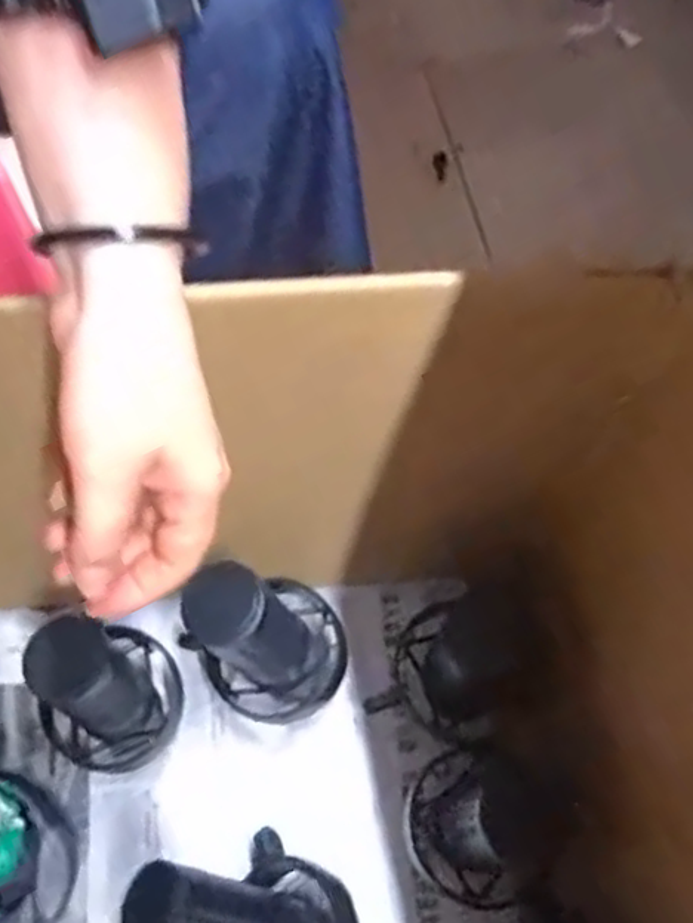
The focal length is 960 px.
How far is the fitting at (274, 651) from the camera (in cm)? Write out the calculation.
Edge pixels: (181, 641), (345, 641)
Physical size ≈ 11.2 cm
Apparent size = 345 − 181 = 164 px
Distance from the camera = focal length × physical size / apparent size = 960 × 11.2 / 164 = 65.6 cm
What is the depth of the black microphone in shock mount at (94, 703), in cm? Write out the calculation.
Edge pixels: (26, 686), (183, 686)
Physical size ≈ 10.6 cm
Apparent size = 183 − 26 = 157 px
Distance from the camera = focal length × physical size / apparent size = 960 × 10.6 / 157 = 64.8 cm
